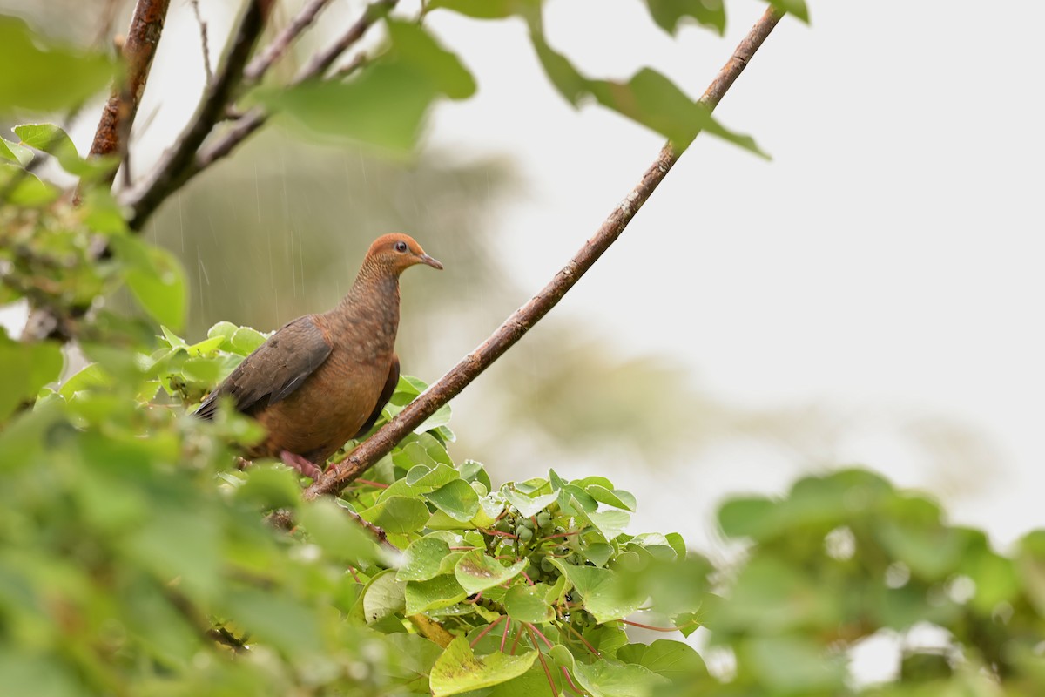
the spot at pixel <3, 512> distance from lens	26.2 in
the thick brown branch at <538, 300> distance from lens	40.6 in
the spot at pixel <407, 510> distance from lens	39.2 in
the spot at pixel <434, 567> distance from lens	37.4 in
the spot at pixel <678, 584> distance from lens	28.0 in
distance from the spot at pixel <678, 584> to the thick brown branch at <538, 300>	13.9 in
